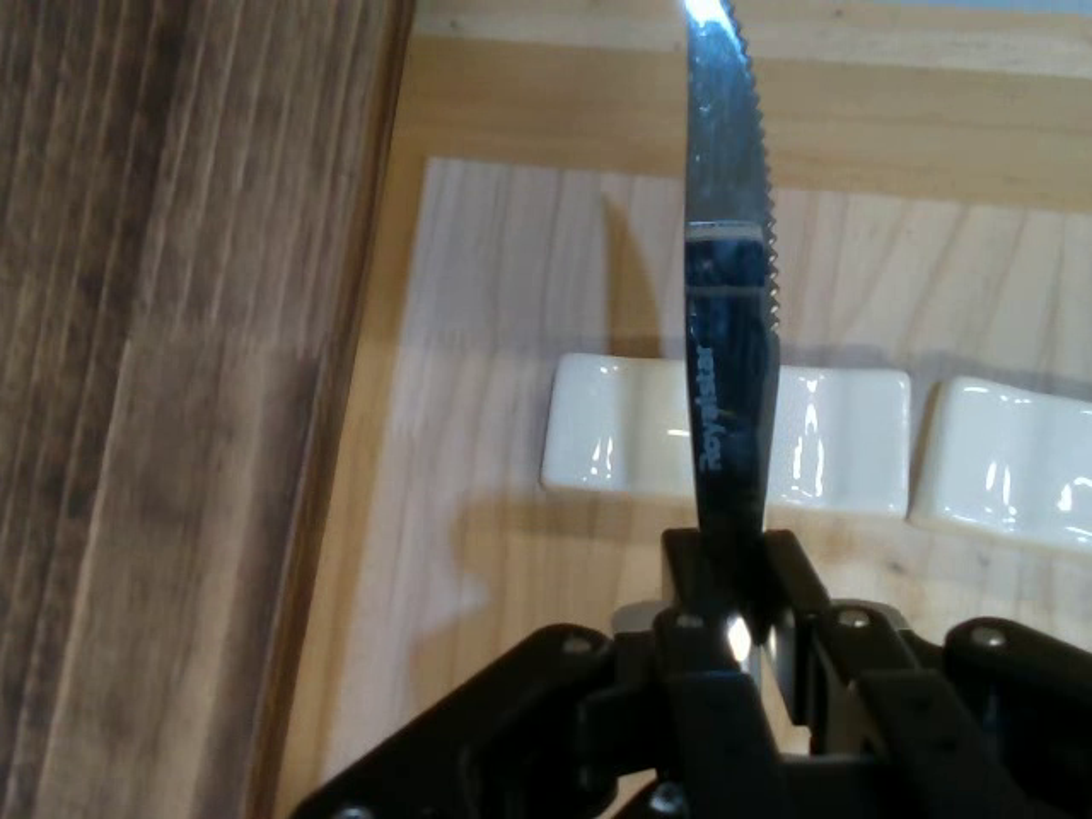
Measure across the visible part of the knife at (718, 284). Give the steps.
Real size ≈ 1.5 cm
Edge pixels: (684, 285), (775, 283)
Apparent size = √((775 - 684)² + (285 - 283)²) = 91 px
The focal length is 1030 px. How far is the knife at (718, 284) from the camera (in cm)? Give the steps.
Distance from the camera = focal length × real size / apparent size = 1030 × 1.5 / 91 = 17.0 cm
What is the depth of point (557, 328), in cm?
33.6
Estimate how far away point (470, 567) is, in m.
0.332
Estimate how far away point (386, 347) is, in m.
0.346
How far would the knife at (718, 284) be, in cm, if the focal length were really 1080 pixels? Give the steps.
Distance from the camera = focal length × real size / apparent size = 1080 × 1.5 / 91 = 17.8 cm
